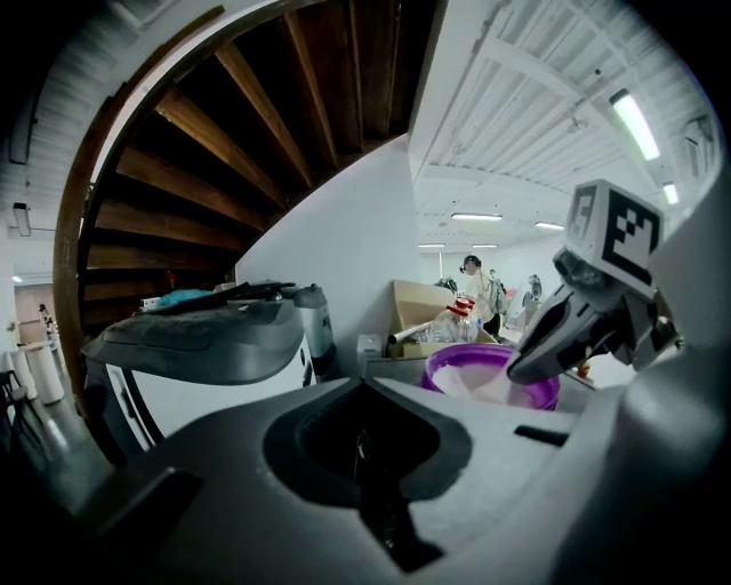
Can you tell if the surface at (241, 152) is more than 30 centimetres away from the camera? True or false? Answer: True
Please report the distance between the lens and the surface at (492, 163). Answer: About 65.3 inches
